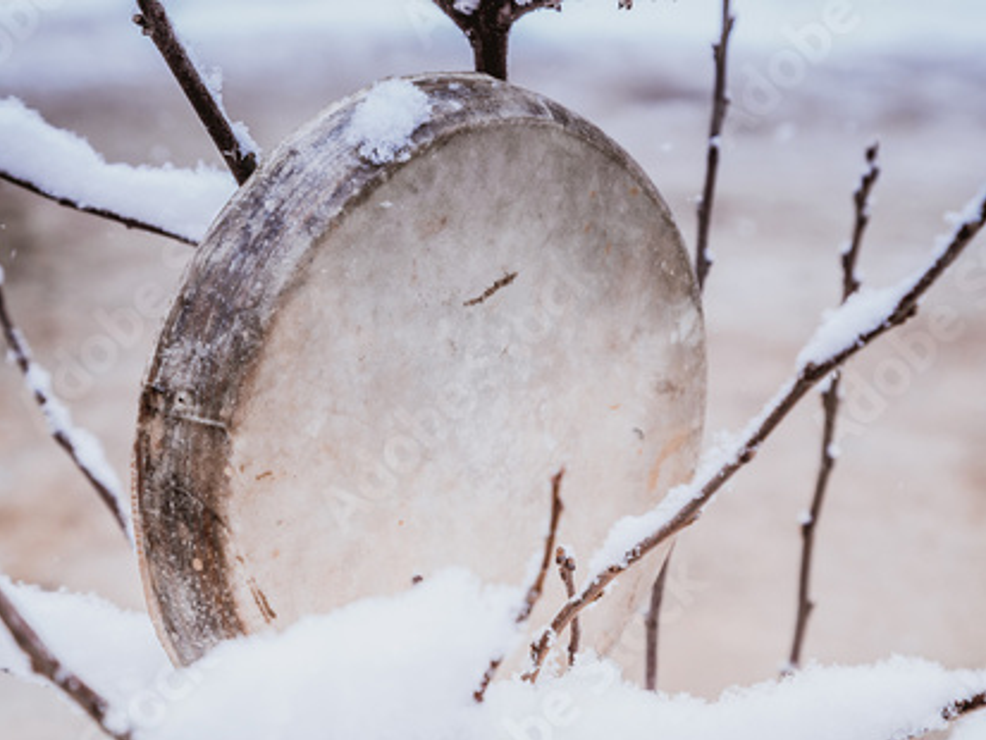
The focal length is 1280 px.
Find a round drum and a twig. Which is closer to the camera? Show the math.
Round drum: pixel (416, 366), depth ≈ 76.9 cm
Twig: pixel (827, 361), depth ≈ 61.0 cm
Compare the depths: 61.0 < 76.9
Answer: twig
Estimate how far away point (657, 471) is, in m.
0.96
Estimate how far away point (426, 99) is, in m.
0.73
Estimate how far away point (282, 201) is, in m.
0.69
